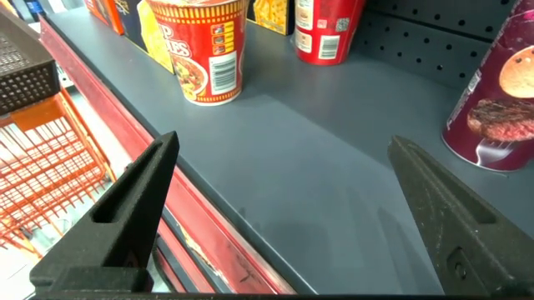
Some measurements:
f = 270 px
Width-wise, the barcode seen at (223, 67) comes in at 2.3 cm.
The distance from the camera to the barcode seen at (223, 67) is 24.2 cm.
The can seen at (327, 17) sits 29.0 cm from the camera.
